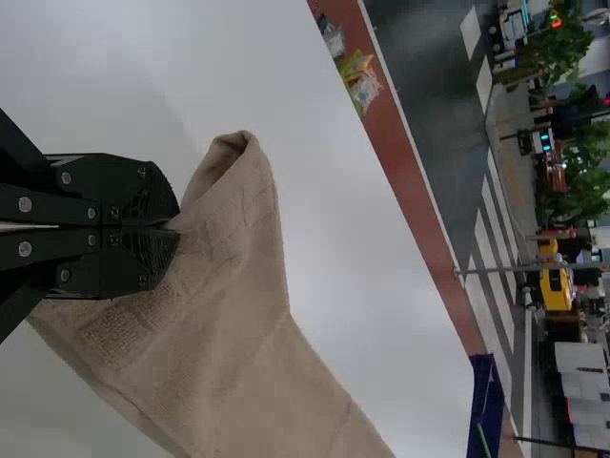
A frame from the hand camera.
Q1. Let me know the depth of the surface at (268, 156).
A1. 0.438 m.

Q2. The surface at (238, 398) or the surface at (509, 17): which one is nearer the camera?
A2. The surface at (238, 398).

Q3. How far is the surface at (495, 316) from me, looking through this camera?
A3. 4.878 m.

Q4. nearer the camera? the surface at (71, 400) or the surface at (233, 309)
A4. The surface at (71, 400).

